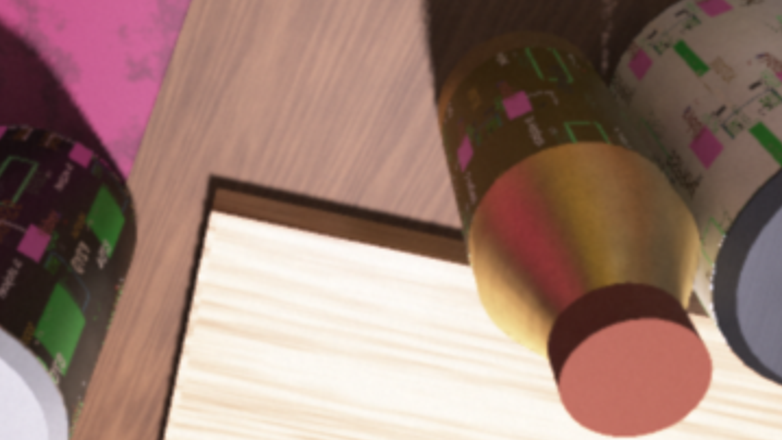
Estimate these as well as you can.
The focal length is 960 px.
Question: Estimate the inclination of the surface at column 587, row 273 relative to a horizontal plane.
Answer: 65°

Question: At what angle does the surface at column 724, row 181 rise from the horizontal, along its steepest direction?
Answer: 90°

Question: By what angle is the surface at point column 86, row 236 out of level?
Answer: 90°

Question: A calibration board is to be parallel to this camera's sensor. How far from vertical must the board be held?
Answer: 61°

